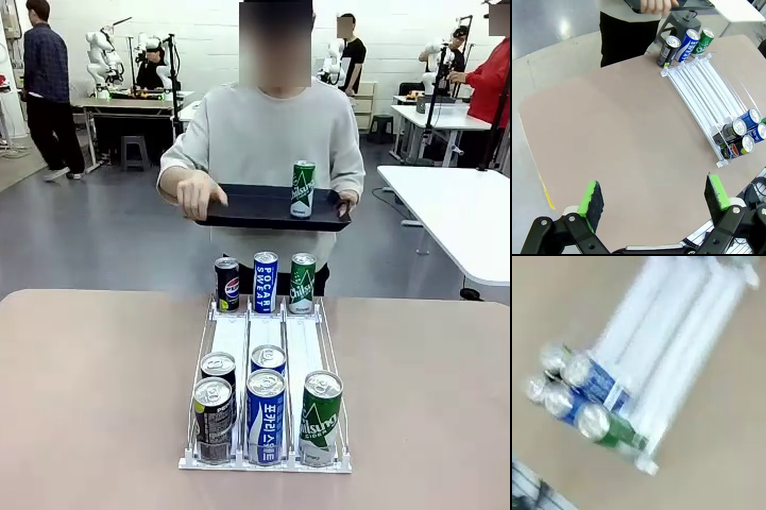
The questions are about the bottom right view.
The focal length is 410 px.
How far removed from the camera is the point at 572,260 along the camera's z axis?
92.3 cm

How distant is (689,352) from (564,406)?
0.755 feet

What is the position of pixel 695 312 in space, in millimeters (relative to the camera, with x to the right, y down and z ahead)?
(99, -124, 713)

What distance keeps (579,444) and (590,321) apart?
0.252m

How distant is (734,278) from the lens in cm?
70.1

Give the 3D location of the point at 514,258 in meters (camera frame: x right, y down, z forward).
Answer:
(-0.332, -0.332, 1.041)

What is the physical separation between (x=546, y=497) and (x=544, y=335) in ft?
1.206

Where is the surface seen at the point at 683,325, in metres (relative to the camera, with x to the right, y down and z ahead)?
(0.077, -0.102, 0.716)

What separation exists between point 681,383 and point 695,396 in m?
0.035

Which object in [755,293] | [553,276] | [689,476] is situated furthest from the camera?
[553,276]

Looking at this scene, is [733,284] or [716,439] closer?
[716,439]

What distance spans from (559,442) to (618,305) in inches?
11.36

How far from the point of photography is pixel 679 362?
2.280ft

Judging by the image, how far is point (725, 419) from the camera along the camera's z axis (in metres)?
0.630

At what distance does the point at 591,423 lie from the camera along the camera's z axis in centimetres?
56.6

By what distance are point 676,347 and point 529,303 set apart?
16.55 inches

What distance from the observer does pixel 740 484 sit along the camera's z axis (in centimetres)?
58.5

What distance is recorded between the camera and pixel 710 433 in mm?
635

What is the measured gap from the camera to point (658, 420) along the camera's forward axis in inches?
26.55

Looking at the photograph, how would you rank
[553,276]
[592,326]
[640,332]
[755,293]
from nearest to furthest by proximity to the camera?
[755,293] < [640,332] < [592,326] < [553,276]

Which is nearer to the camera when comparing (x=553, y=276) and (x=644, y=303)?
(x=644, y=303)

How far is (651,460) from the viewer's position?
659 mm

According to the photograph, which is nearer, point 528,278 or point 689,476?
point 689,476
